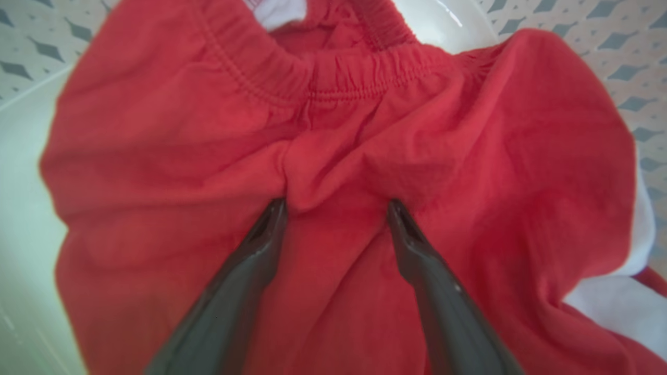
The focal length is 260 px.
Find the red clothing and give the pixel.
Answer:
(469,129)

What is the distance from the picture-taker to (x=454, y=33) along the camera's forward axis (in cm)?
12.9
